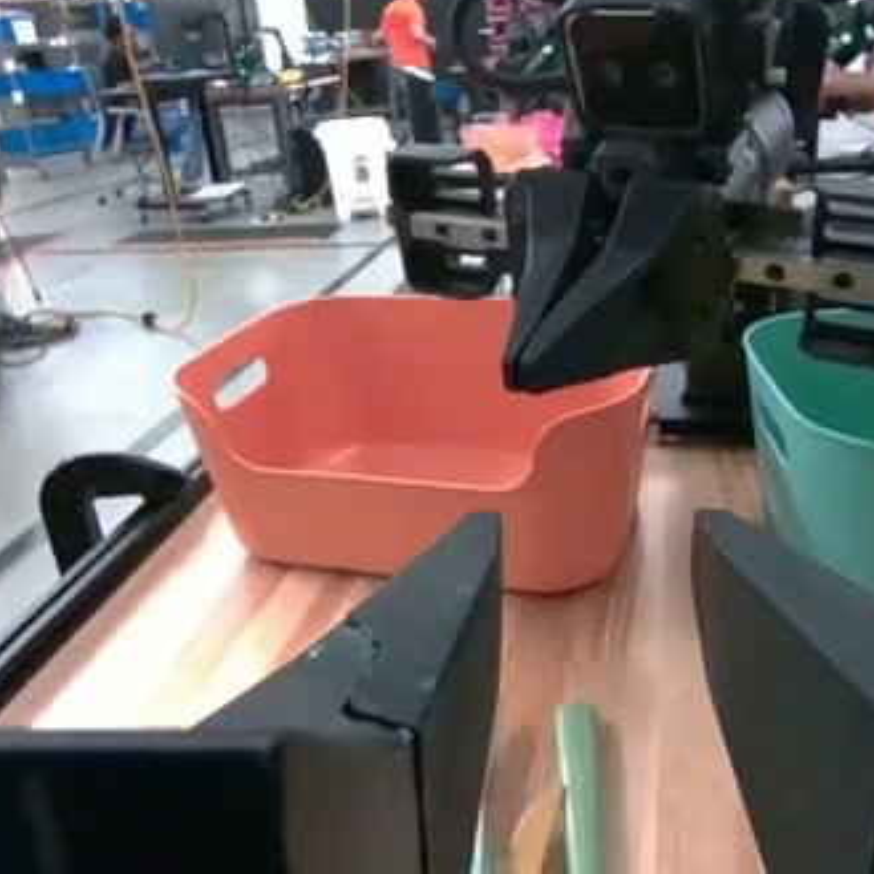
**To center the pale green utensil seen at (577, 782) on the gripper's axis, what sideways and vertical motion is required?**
right by 0.4 inches, down by 8.5 inches

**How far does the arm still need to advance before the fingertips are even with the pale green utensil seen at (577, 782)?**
7.3 inches

